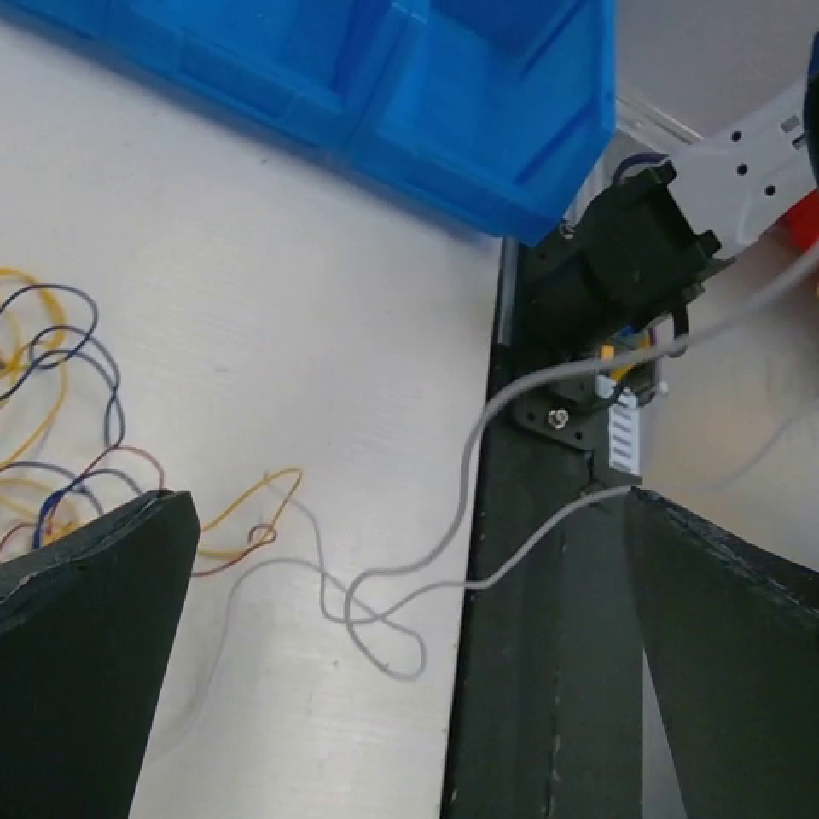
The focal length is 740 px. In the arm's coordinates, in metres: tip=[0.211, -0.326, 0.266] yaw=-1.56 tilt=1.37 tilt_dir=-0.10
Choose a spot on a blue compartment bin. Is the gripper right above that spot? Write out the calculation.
Blue compartment bin: at (362, 87)
Going straight down, the gripper lands at: (173, 651)
Gap right in the image ~ 0.049 m
Gap up in the image ~ 0.321 m
Image right, in the arm's axes = (cos(yaw), sin(yaw)) = (cos(-1.56), sin(-1.56)) = (0.011, -1.000)
Image up, in the arm's axes = (-sin(yaw), cos(yaw)) = (1.000, 0.011)
Move = gap right * image right + gap up * image up = 0.049 * (0.011, -1.000) + 0.321 * (1.000, 0.011) = (0.322, -0.045) m
New position = tip + move = (0.211, -0.326) + (0.322, -0.045) = (0.533, -0.371) m
Length of the move = sqrt(0.322**2 + (-0.045)**2) = 0.325 m
Lined up (within 0.02 m)? 0.325 >= 0.02, so no
